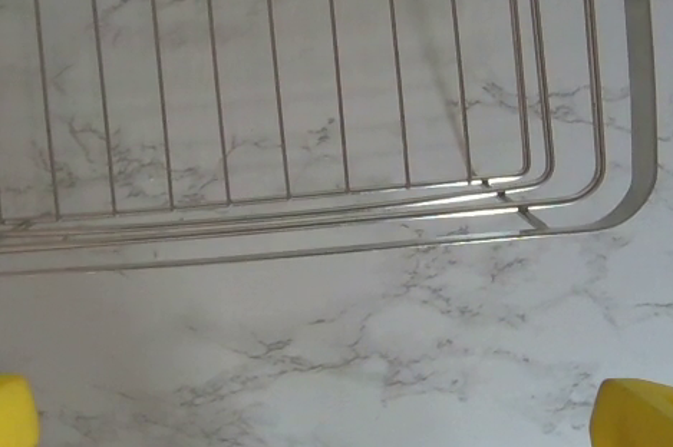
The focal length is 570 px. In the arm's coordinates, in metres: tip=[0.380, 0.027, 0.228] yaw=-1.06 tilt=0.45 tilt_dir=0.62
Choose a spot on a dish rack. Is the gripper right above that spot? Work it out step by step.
Dish rack: pixel (139, 53)
Where the gripper would land: (335, 262)
Offset right in the image ≈ -0.107 m
Offset up in the image ≈ 0.115 m
Image right, in the arm's axes = (cos(yaw), sin(yaw)) = (cos(-1.06), sin(-1.06)) = (0.489, -0.872)
Image up, in the arm's axes = (-sin(yaw), cos(yaw)) = (0.872, 0.489)
Move = offset right * image right + offset up * image up = -0.107 * (0.489, -0.872) + 0.115 * (0.872, 0.489) = (0.048, 0.150) m
New position = tip + move = (0.380, 0.027) + (0.048, 0.150) = (0.428, 0.177) m
Distance to move = sqrt(0.048^2 + 0.150^2) = 0.157 m
Lined up (within 0.02 m)? 0.157 >= 0.02, so no
